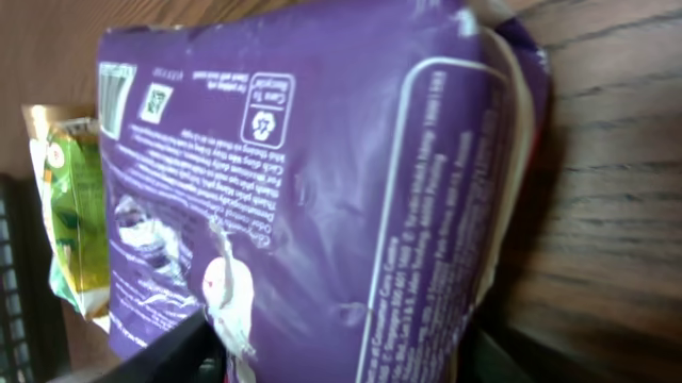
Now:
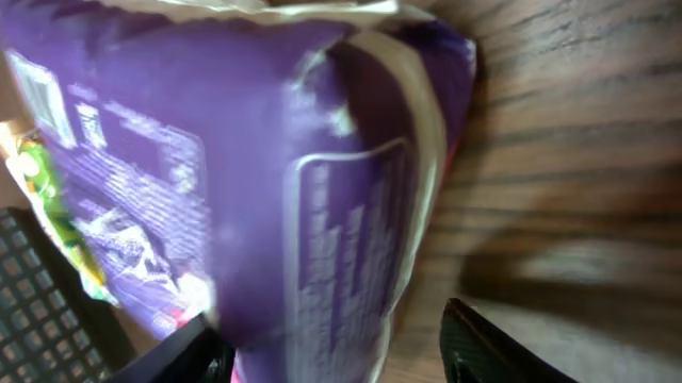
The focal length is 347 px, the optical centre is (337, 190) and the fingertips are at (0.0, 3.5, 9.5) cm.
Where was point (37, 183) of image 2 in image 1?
[56, 175]
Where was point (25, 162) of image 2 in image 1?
[52, 153]
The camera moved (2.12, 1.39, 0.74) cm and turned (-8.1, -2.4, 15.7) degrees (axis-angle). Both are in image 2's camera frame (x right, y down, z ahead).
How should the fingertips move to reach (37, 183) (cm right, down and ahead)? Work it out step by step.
Same point in image 1: (56, 175)
Lens distortion: small
Without the rotation = (56, 175) rotated by (8.1, 2.4, -15.7) degrees = (79, 200)
Disparity in x = 79 - 37 = 42 px
Pixels from centre = 79 - 337 = -258 px
Depth = (focal length · move right - pixels from centre · move ahead) / disparity = (347 · 2.12 - (-258) · 0.74) / 42 = (735.64 - (-190.92)) / 42 = 926.56 / 42 = 22.1 cm
Right of the camera ≈ -19.4 cm
Down from the camera ≈ -0.4 cm
From the fingertips = (right, down, depth) - fingertips = (-19.4, -0.4, 22.1) - (0.0, 3.5, 9.5) = (-19.4, -3.9, 12.6) cm
Between the fingers? no
